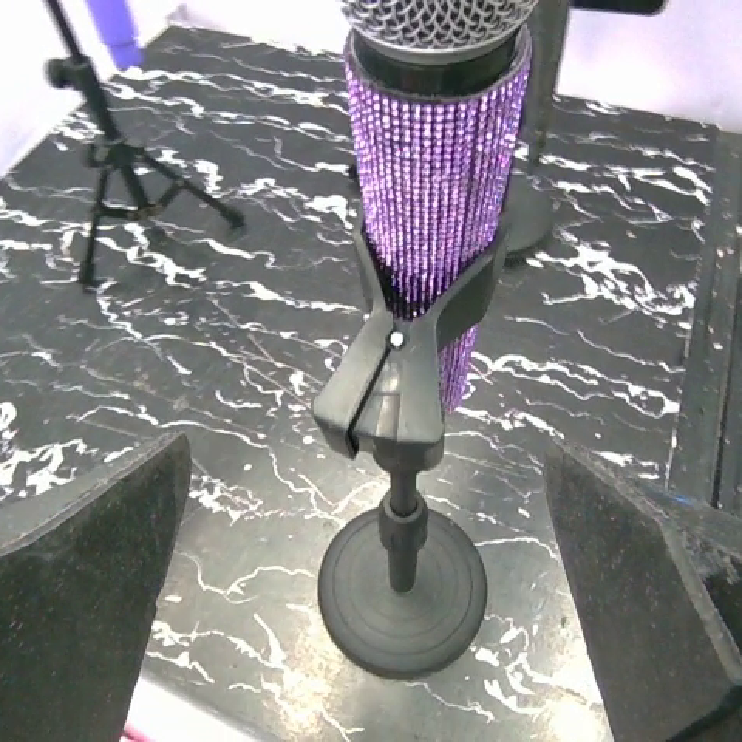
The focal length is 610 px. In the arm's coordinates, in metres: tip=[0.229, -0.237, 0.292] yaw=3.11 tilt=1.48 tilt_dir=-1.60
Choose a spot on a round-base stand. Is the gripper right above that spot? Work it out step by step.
Round-base stand: at (396, 634)
Where the gripper would land: (384, 652)
Gap right in the picture ≈ 0.008 m
Gap up in the picture ≈ 0.010 m
Picture right, in the arm's axes = (cos(yaw), sin(yaw)) = (cos(3.11), sin(3.11)) = (-1.000, 0.032)
Picture up, in the arm's axes = (-sin(yaw), cos(yaw)) = (-0.032, -1.000)
Move = gap right × picture right + gap up × picture up = 0.008 × (-1.000, 0.032) + 0.010 × (-0.032, -1.000) = (-0.008, -0.010) m
Goal = tip + move = (0.229, -0.237) + (-0.008, -0.010) = (0.221, -0.247) m
Length of the move = √((-0.008)² + (-0.010)²) = 0.013 m
Lined up (within 0.02 m)? 0.013 < 0.02, so yes
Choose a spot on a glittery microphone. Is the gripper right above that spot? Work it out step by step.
Glittery microphone: at (438, 68)
Where the gripper would land: (384, 652)
Gap right in the picture ≈ 0.017 m
Gap up in the picture ≈ 0.046 m
Picture right, in the arm's axes = (cos(yaw), sin(yaw)) = (cos(3.11), sin(3.11)) = (-1.000, 0.032)
Picture up, in the arm's axes = (-sin(yaw), cos(yaw)) = (-0.032, -1.000)
Move = gap right × picture right + gap up × picture up = 0.017 × (-1.000, 0.032) + 0.046 × (-0.032, -1.000) = (-0.018, -0.045) m
Goal = tip + move = (0.229, -0.237) + (-0.018, -0.045) = (0.211, -0.282) m
Length of the move = √((-0.018)² + (-0.045)²) = 0.048 m
Lined up (within 0.02 m)? 0.048 ≥ 0.02, so no
